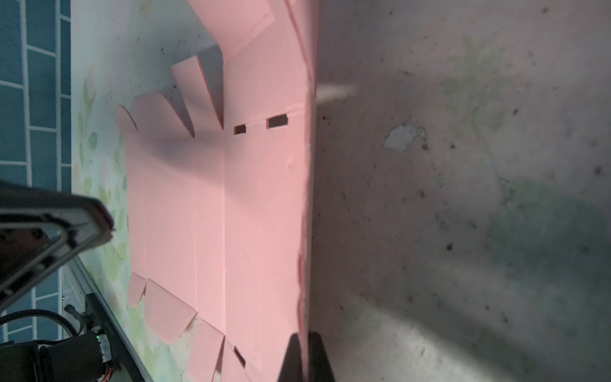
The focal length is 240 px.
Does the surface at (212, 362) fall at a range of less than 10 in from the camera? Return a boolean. true
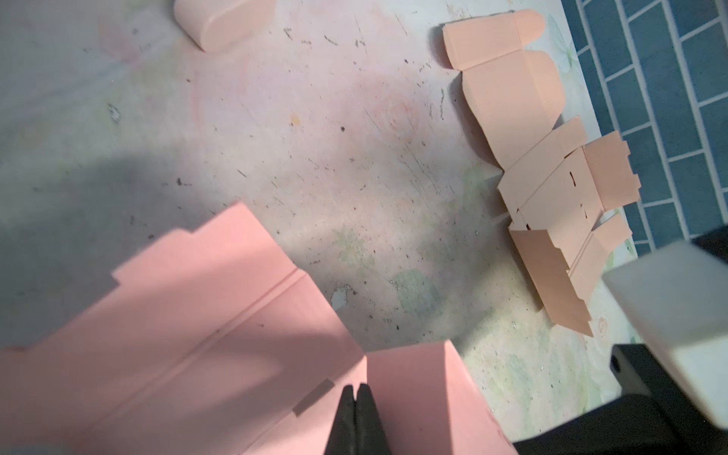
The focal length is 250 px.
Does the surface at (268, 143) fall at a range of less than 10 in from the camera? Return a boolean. true
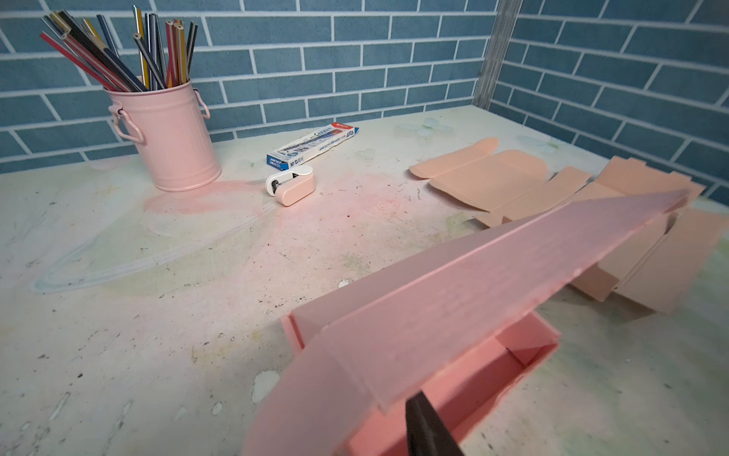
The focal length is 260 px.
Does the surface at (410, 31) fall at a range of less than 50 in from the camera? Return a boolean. true
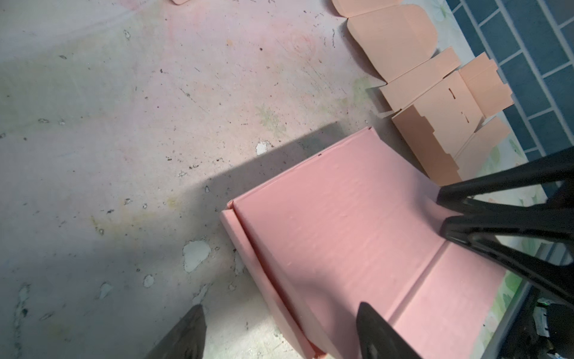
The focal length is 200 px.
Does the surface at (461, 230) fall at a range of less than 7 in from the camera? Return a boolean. true
